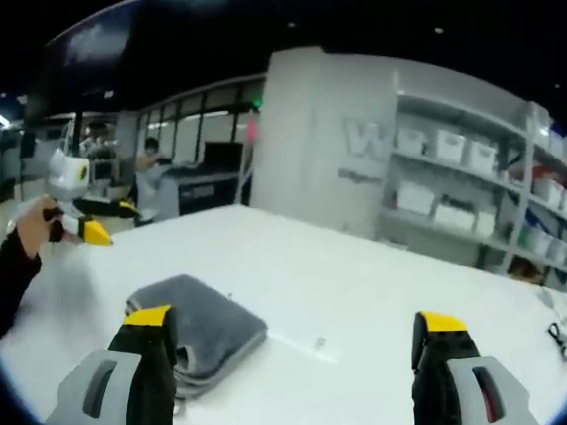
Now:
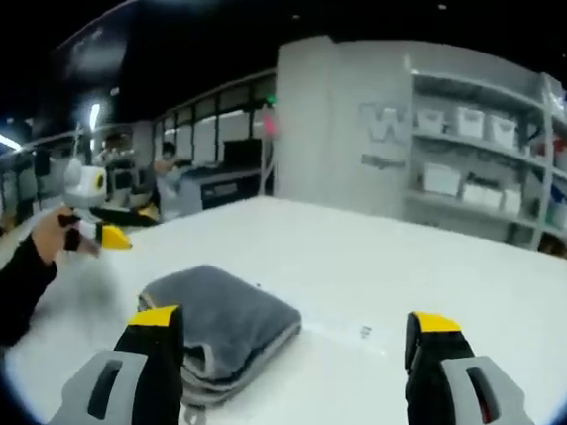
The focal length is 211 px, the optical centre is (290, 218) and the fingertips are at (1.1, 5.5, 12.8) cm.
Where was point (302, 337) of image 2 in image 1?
[266, 343]
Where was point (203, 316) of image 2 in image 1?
[185, 320]
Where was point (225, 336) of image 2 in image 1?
[204, 339]
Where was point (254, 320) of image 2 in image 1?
[227, 326]
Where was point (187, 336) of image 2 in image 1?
[179, 336]
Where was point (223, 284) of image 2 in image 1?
[201, 293]
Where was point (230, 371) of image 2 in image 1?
[207, 369]
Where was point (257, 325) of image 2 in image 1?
[229, 331]
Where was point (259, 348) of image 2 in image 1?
[231, 350]
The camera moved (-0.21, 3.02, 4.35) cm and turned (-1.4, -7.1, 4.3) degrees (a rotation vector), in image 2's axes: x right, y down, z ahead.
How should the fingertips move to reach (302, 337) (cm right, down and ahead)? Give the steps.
In image 1: (266, 343)
Lens distortion: too large to triangulate
Depth by eye ~ 25.7 cm
Right of the camera ~ 1.6 cm
Down from the camera ~ 16.4 cm
Offset = (right, down, depth) - fingertips = (1.6, 16.4, 25.7) - (1.1, 5.5, 12.8) = (0.5, 10.9, 12.9) cm
Is that point where the fingertips would close? no
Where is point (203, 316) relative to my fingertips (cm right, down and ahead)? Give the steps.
In image 1: (185, 320)
Lens distortion: too large to triangulate
Depth by eye ~ 21.3 cm
Right of the camera ~ -10.3 cm
Down from the camera ~ 11.6 cm
Offset = (right, down, depth) - fingertips = (-10.3, 11.6, 21.3) - (1.1, 5.5, 12.8) = (-11.4, 6.1, 8.5) cm
Is that point where the fingertips would close? no
